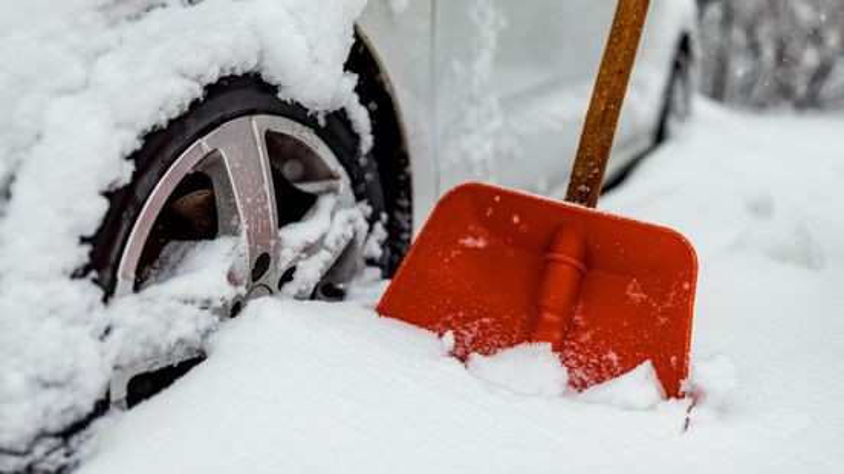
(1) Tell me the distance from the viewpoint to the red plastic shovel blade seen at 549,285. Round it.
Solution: roughly 159 cm
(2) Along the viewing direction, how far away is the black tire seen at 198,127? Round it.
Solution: roughly 136 cm
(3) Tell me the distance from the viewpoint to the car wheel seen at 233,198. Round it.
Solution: roughly 145 cm
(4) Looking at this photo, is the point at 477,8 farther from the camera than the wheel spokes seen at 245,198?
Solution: yes
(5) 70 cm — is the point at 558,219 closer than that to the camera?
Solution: no
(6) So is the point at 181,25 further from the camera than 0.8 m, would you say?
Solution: yes
